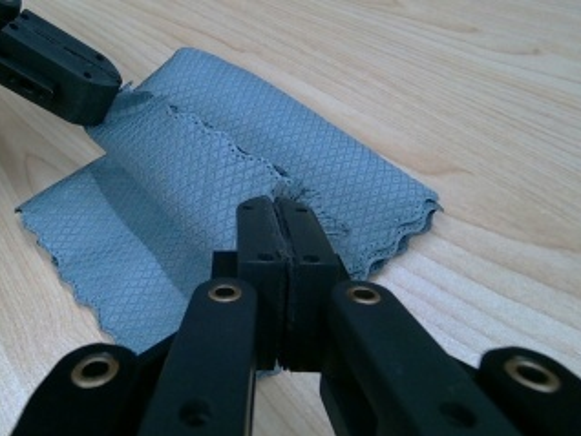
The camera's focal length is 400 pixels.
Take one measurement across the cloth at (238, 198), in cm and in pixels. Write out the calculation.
Actual span ≈ 11.0 cm
Edges: (110, 333), (316, 116)
Apparent span = √((316 - 110)² + (333 - 116)²) = 299 px
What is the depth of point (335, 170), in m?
0.136
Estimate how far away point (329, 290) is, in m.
0.074
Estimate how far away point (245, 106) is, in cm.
16.3
